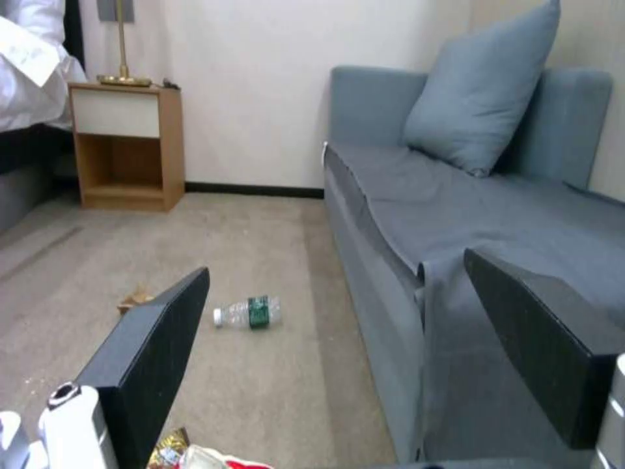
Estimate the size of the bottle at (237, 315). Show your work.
Actual size ≈ 17.7 cm
Endpoints: (214, 319), (279, 309)
Size in pixels = √((279 - 214)² + (319 - 309)²) = 66 px
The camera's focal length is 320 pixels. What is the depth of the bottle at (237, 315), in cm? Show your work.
Distance from the camera = focal length × actual size / size in pixels = 320 × 17.7 / 66 = 85.8 cm
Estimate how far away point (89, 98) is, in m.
1.412
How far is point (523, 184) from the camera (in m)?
0.997
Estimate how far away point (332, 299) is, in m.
1.029
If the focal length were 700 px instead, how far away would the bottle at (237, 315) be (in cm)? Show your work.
Distance from the camera = focal length × actual size / size in pixels = 700 × 17.7 / 66 = 187.7 cm
